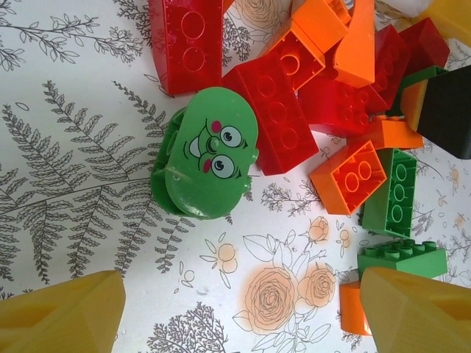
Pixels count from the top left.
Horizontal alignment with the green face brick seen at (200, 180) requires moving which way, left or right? left
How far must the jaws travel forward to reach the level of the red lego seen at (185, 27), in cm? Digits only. 8.6
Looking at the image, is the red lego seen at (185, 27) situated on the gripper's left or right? left
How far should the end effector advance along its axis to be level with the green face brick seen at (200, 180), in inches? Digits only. 1.7
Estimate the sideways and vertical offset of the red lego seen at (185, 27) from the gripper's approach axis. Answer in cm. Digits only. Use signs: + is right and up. (-2.7, 7.7)
